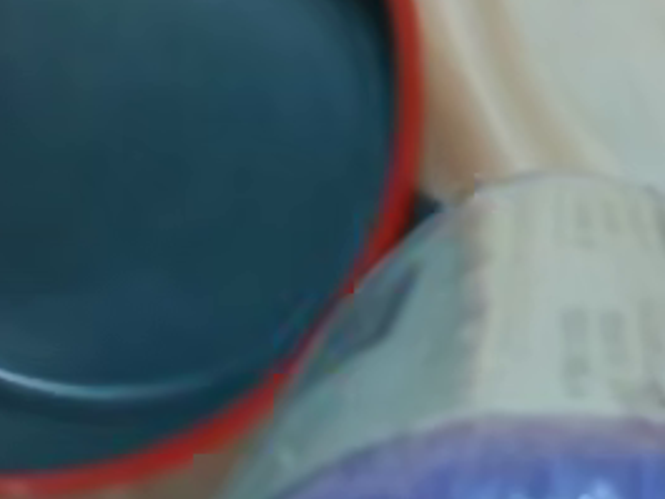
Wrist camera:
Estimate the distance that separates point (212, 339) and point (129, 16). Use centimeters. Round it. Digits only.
7
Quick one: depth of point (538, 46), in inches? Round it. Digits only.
13
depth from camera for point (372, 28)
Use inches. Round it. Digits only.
13
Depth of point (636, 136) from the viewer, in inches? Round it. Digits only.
13
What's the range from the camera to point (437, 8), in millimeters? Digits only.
325
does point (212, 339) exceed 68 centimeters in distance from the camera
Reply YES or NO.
NO
